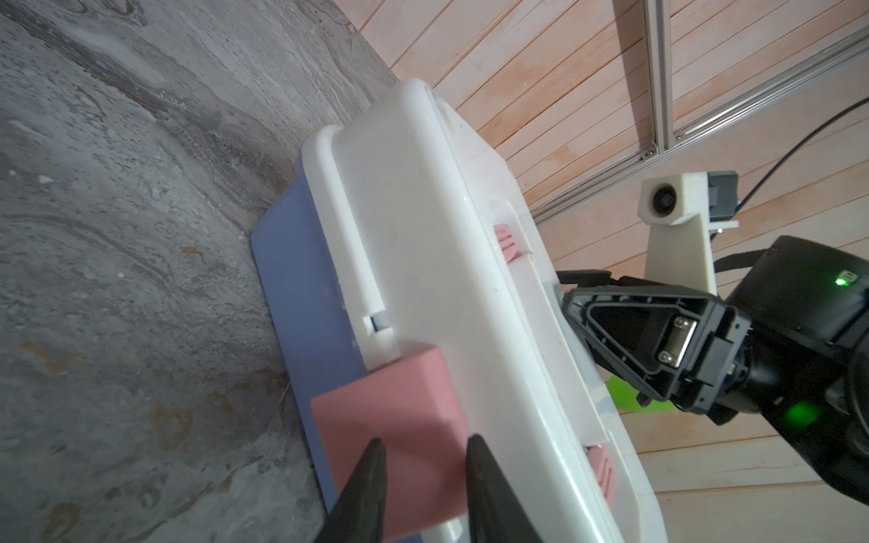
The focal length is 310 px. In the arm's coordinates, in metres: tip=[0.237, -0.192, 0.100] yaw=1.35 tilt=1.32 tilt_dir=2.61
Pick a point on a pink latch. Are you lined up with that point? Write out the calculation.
Pink latch: pixel (399, 413)
Spot straight below the gripper: (408, 459)
Gap right in the image: about -0.005 m
Gap up in the image: about 0.012 m
Image right, in the arm's axes = (cos(yaw), sin(yaw)) = (cos(1.35), sin(1.35)) = (0.219, 0.976)
Image up, in the arm's axes = (-sin(yaw), cos(yaw)) = (-0.976, 0.219)
Move = gap right * image right + gap up * image up = -0.005 * (0.219, 0.976) + 0.012 * (-0.976, 0.219) = (-0.013, -0.002) m
Goal = tip + move = (0.237, -0.192) + (-0.013, -0.002) = (0.224, -0.194) m
Distance to move = sqrt((-0.013)^2 + (-0.002)^2) = 0.013 m
Lined up (within 0.02 m)? 0.013 < 0.02, so yes
